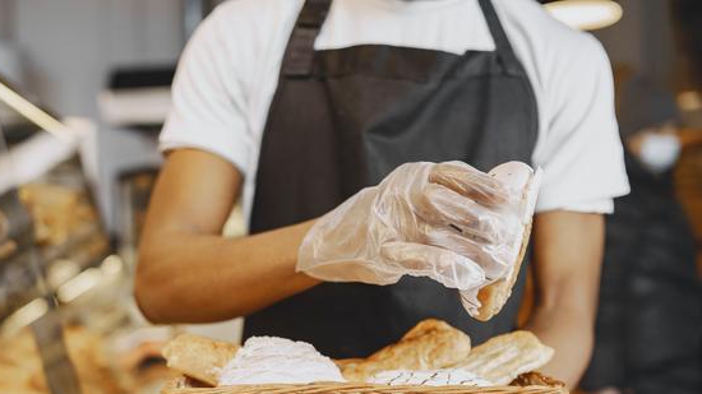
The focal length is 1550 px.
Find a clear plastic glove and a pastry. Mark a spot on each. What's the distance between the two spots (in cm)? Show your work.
Clear plastic glove: pixel (420, 228), depth ≈ 150.7 cm
Pastry: pixel (507, 283), depth ≈ 147.4 cm
Offset in the image plane ≈ 9.5 cm
Depth offset = 150.7 − 147.4 = 3.3 cm
Distance = √(offset in the image plane² + depth offset²) = √(9.5² + 3.3²) = 10.1 cm
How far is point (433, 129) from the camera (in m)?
1.954
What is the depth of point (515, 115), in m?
1.965
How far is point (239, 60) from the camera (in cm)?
201.3
